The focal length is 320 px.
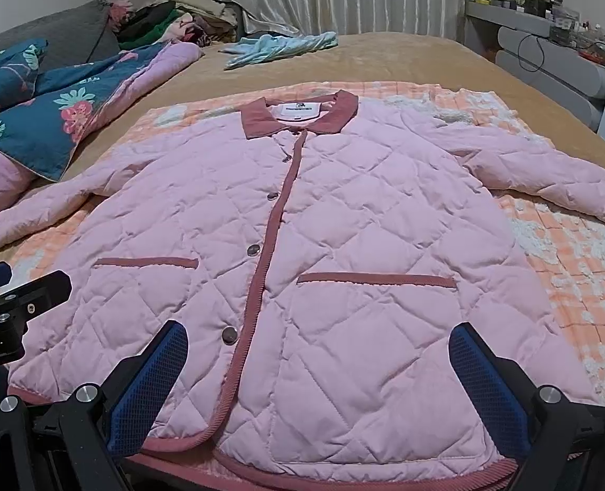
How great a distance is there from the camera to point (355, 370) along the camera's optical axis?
21.2 centimetres

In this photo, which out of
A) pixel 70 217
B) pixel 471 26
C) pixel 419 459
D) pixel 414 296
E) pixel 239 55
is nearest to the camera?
pixel 419 459

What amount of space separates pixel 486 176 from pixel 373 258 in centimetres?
22.3

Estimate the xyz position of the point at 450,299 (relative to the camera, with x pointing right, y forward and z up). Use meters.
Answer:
(0.123, 0.247, -0.046)

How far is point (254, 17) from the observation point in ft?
7.471

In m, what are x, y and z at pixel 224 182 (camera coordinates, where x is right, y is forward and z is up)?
(-0.110, 0.437, 0.088)

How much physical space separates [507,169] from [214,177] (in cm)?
41.3

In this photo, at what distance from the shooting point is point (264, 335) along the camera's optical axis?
0.818 ft

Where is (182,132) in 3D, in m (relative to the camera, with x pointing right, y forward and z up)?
(-0.248, 0.600, 0.228)

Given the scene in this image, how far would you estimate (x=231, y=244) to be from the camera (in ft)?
1.086

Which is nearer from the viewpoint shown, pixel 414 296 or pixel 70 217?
pixel 414 296

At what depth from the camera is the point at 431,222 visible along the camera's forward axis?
0.325 meters

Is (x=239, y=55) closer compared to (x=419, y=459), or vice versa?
(x=419, y=459)

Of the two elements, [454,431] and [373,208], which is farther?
[373,208]

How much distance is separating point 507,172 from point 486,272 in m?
0.192

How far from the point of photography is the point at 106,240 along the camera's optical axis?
35.8 centimetres

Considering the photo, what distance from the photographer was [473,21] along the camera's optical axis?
6.733 feet

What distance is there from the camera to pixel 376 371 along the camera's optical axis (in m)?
0.209

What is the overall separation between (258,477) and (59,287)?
0.589 feet

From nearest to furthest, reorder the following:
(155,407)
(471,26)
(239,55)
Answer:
(155,407)
(239,55)
(471,26)

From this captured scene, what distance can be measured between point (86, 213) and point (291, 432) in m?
0.502

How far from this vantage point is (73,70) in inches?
34.77

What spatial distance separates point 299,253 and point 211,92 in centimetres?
80.3
